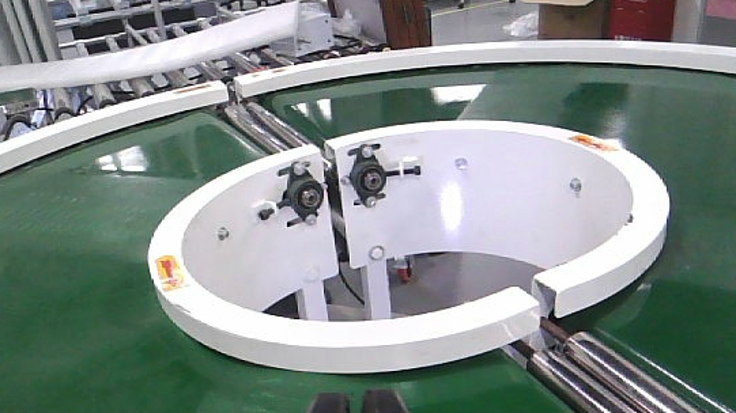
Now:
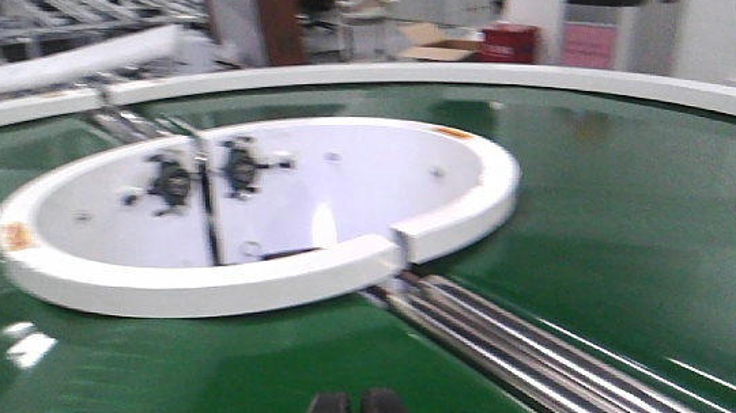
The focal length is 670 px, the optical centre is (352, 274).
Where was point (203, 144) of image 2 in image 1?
[331, 153]
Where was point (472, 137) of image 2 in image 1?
[616, 149]
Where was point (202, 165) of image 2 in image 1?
[329, 172]
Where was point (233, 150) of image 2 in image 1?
[360, 157]
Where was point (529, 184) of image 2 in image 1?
[682, 207]
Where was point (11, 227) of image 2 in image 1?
[163, 262]
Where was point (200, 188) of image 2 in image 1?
[329, 195]
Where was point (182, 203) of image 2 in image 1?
[313, 213]
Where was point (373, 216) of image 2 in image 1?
[502, 223]
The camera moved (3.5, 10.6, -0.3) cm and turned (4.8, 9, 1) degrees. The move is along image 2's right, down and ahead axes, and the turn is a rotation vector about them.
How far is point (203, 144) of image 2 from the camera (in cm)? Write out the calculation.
Same point in image 1: (331, 153)
Lens distortion: small
Corrected for the turn = (331, 153) rotated by (-4.8, -9, -1) degrees = (223, 210)
Disparity in y = 210 - 144 = 66 px
Pixels from centre = 210 - 274 = -64 px
Depth = (focal length * move down - pixels from centre * move ahead) / disparity = (670 * 10.6 - (-64) * (-0.3)) / 66 = (7102 - 19.2) / 66 = 7082.8 / 66 = 107.3 cm
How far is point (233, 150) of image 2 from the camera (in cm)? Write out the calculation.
Same point in image 1: (360, 157)
Lens distortion: small
Corrected for the turn = (360, 157) rotated by (-4.8, -9, -1) degrees = (253, 214)
Disparity in y = 214 - 150 = 64 px
Pixels from centre = 214 - 274 = -60 px
Depth = (focal length * move down - pixels from centre * move ahead) / disparity = (670 * 10.6 - (-60) * (-0.3)) / 64 = (7102 - 18) / 64 = 7084 / 64 = 110.7 cm
